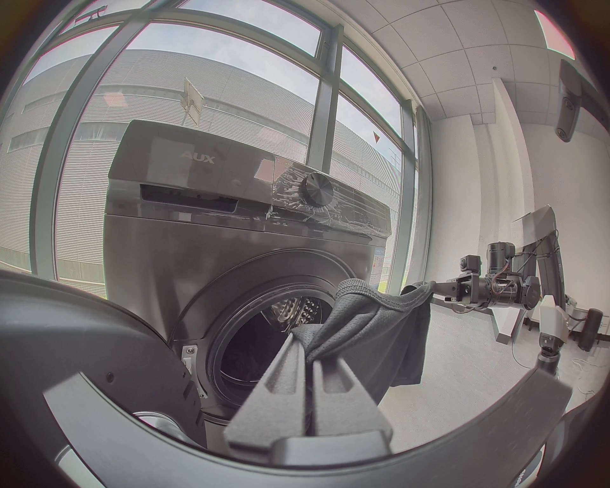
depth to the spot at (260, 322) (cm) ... 57
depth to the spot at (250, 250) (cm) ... 23
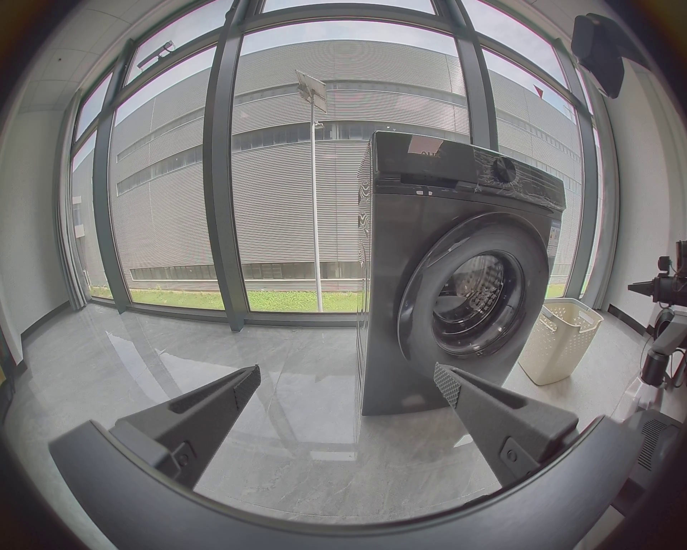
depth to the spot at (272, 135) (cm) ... 83
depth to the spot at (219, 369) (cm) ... 75
